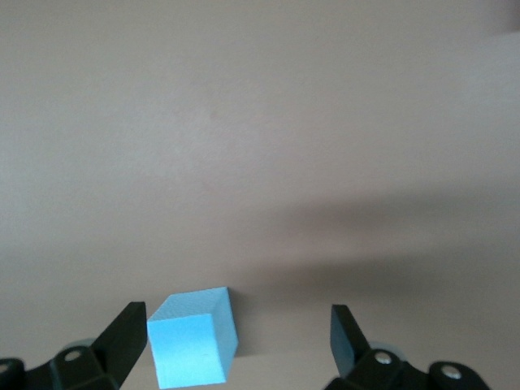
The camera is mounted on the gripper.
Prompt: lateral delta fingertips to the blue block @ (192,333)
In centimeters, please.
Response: Left 4.6 cm.

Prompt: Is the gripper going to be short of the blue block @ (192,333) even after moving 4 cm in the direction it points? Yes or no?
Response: Yes.

